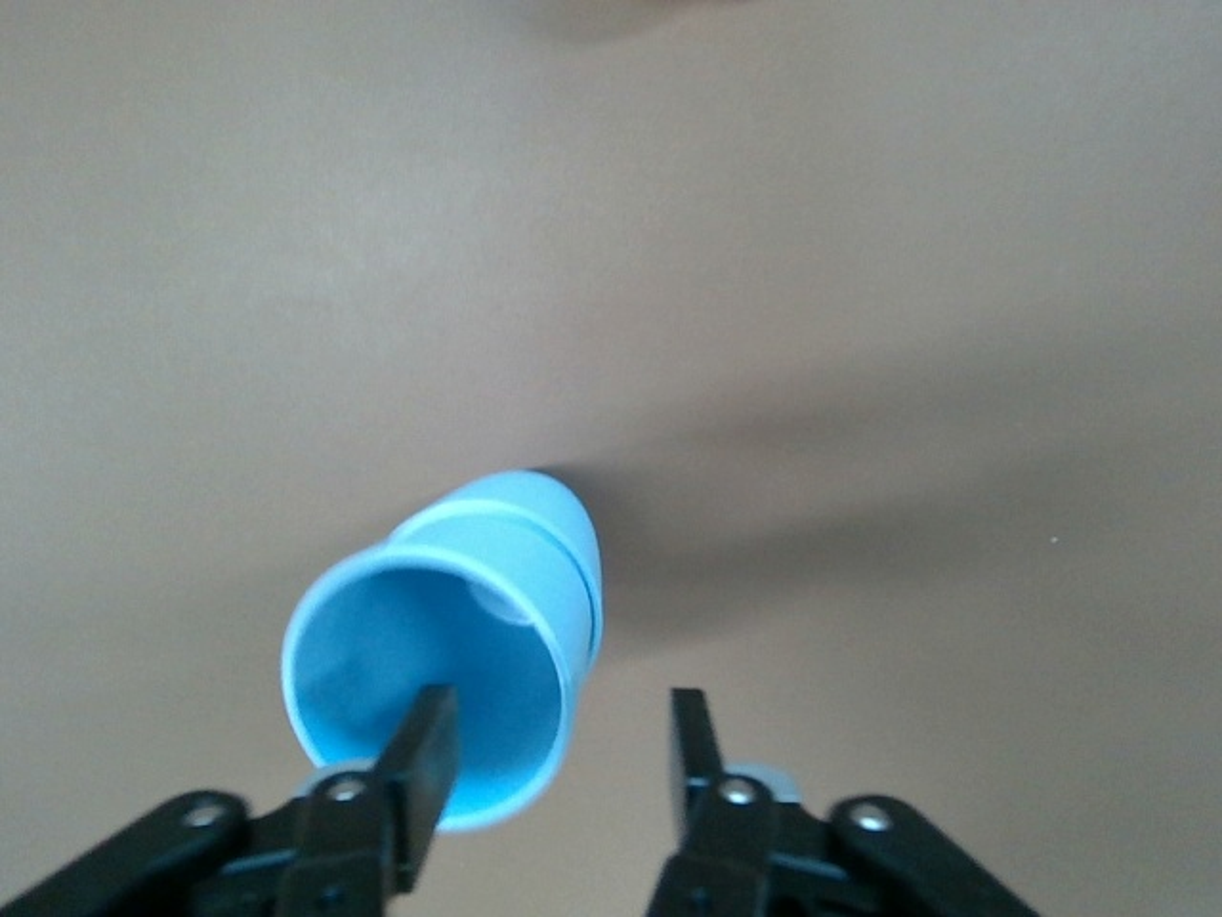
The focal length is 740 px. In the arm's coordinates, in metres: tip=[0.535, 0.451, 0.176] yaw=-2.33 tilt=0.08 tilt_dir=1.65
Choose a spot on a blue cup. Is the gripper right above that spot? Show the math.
Blue cup: at (363, 640)
Going straight down, the gripper lands at: (582, 656)
Error right in the image ≈ -0.072 m
Error up in the image ≈ -0.008 m (measured in the arm's xy plane; from this camera angle, the point appears above the landing spot)
Image right, in the arm's axes = (cos(yaw), sin(yaw)) = (cos(-2.33), sin(-2.33)) = (-0.688, -0.725)
Image up, in the arm's axes = (-sin(yaw), cos(yaw)) = (0.725, -0.688)
Move = error right × image right + error up × image up = -0.072 × (-0.688, -0.725) + (-0.008) × (0.725, -0.688) = (0.044, 0.058) m
Goal = tip + move = (0.535, 0.451) + (0.044, 0.058) = (0.579, 0.509) m
Length of the move = √(0.044² + 0.058²) = 0.073 m
Lined up (within 0.02 m)? 0.073 ≥ 0.02, so no
